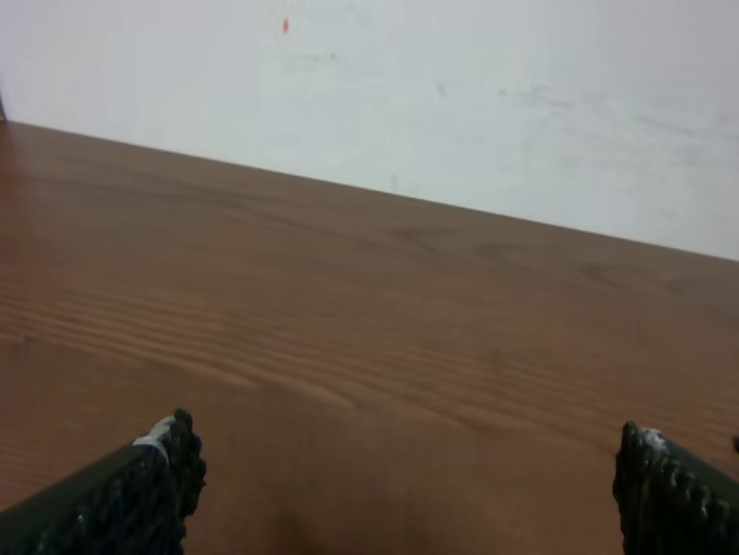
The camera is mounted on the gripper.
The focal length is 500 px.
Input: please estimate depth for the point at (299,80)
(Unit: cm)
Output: Estimated at 57.1 cm.
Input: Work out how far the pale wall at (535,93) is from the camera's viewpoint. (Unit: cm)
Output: Depth: 52.9 cm.
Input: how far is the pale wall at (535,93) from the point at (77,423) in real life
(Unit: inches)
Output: Straight line: 19.8 in.
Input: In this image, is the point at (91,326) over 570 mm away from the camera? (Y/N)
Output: N
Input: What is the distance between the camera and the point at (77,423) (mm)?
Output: Depth: 291 mm.
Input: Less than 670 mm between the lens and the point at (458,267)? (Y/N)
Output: Y
